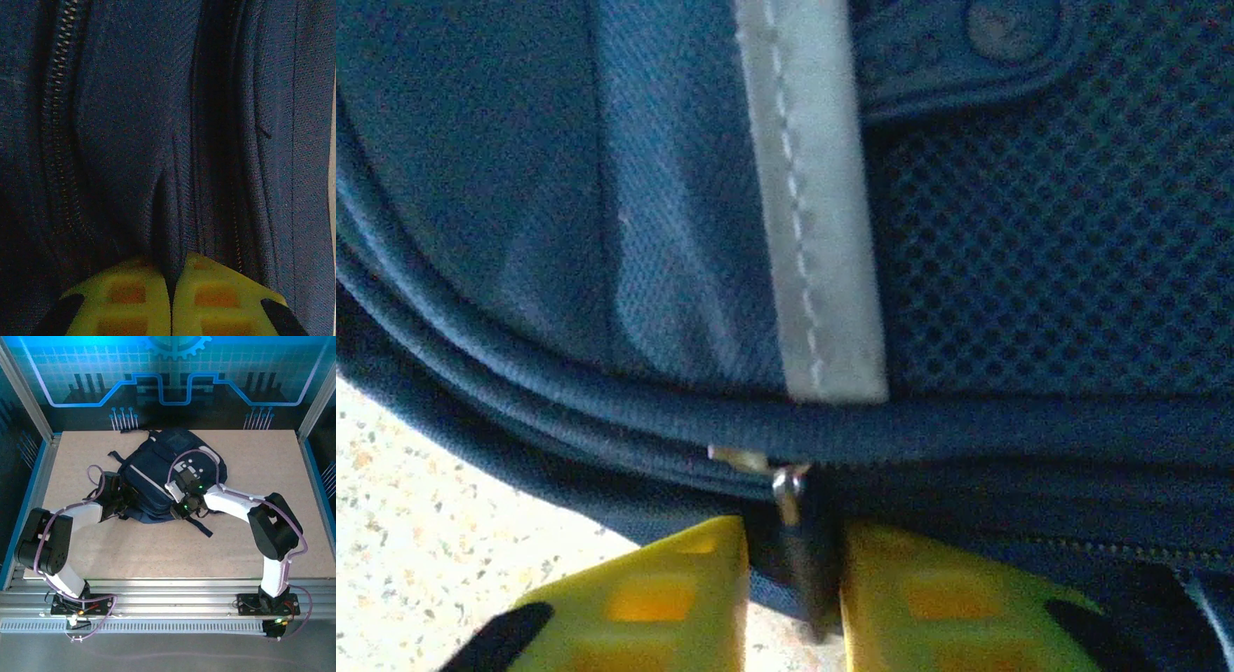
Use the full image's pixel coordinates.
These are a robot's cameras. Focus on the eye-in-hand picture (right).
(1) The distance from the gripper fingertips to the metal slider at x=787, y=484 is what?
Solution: 2.6 cm
